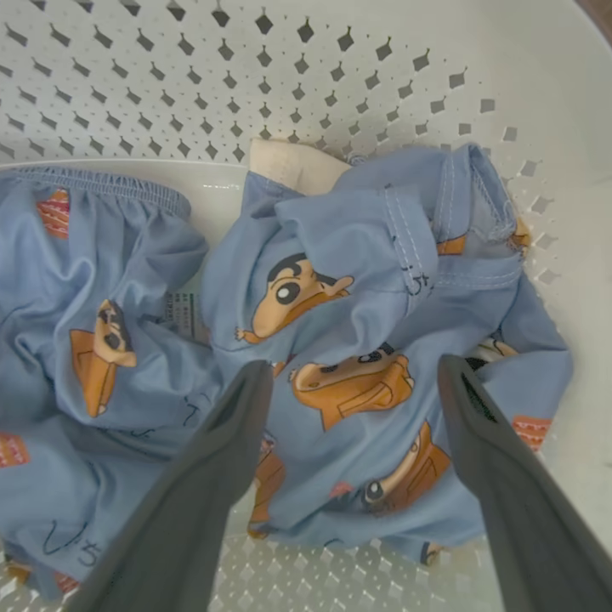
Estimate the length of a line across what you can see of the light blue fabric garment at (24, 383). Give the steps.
True size: about 13.3 cm
Opposite edges: (1, 535), (57, 166)
Size in pixels = sqrt((57 - 1)^2 + (535 - 166)^2) = 373 px
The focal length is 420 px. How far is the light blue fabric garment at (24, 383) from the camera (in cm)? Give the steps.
Distance = focal length * true size / size in pixels = 420 * 13.3 / 373 = 15.0 cm
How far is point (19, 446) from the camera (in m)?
0.131
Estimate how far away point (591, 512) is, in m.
0.124
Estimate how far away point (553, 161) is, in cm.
12.6
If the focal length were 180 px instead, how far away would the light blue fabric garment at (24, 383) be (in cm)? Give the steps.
Distance = focal length * true size / size in pixels = 180 * 13.3 / 373 = 6.4 cm
